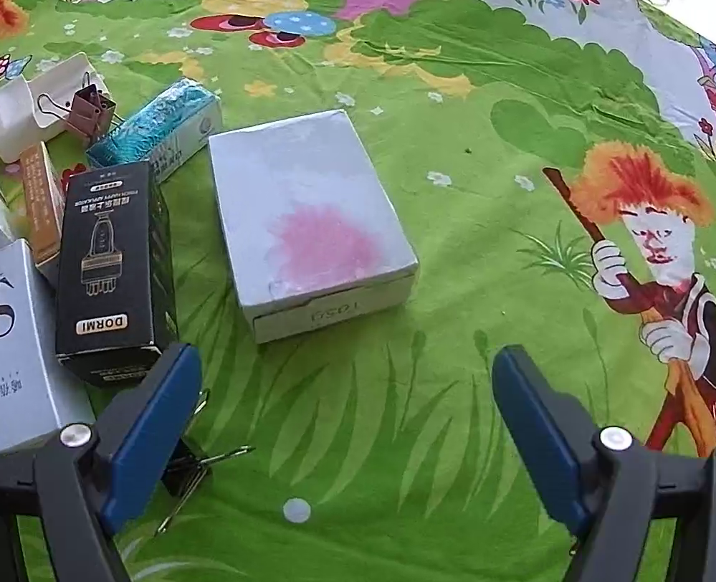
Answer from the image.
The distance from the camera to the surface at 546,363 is 0.18 m.
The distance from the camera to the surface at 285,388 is 0.17 m.
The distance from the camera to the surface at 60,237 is 0.15 m.
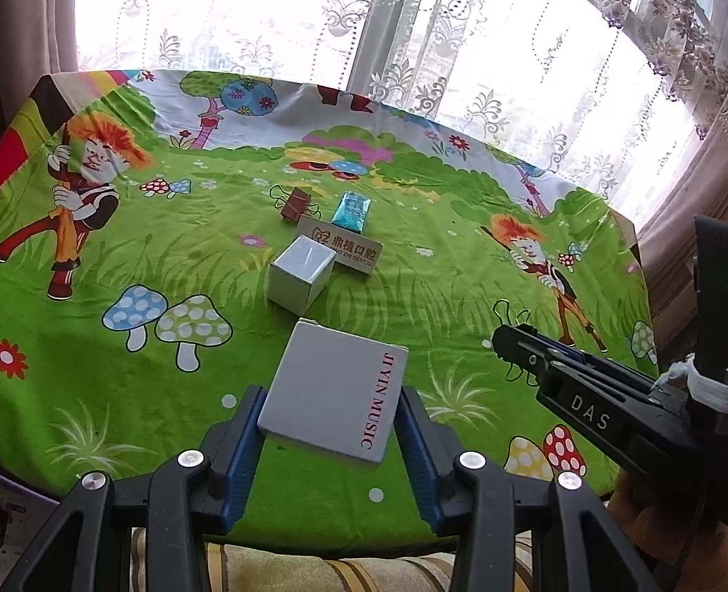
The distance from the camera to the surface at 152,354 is 0.20 m.
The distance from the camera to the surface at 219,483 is 0.07 m.
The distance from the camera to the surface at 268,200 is 0.36 m.
